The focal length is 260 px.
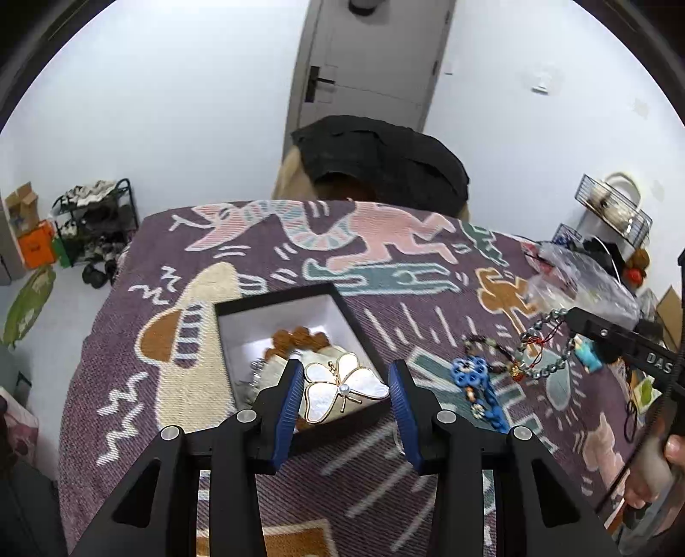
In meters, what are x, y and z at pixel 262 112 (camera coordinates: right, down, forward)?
(-0.468, -1.049, 1.173)

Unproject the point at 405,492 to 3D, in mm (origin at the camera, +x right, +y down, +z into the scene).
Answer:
(46, 149, 159)

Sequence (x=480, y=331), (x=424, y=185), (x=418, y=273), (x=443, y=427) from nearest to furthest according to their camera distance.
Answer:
(x=443, y=427) < (x=480, y=331) < (x=418, y=273) < (x=424, y=185)

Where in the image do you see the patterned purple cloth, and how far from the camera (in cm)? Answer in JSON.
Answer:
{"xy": [299, 471], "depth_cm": 16.2}

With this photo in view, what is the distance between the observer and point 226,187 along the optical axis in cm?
143.2

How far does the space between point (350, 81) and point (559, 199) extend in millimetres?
1262

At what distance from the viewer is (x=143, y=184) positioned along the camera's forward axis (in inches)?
46.59

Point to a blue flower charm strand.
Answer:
(471,372)

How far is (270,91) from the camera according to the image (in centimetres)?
109.3

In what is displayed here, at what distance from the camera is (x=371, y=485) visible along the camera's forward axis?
0.161 m

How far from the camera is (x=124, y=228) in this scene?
117.1 centimetres

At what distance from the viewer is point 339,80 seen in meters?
1.134

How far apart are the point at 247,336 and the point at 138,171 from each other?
1.700 metres

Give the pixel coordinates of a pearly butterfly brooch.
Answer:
(342, 385)

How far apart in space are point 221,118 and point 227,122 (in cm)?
4.6

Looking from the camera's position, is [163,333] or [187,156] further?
[187,156]

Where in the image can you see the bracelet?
[546, 342]

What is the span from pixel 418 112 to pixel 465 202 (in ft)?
4.043

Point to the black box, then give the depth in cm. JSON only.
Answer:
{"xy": [274, 300], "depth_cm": 21.2}

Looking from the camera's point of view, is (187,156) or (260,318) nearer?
(260,318)

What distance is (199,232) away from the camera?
1.124 ft

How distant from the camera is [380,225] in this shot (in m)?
0.427
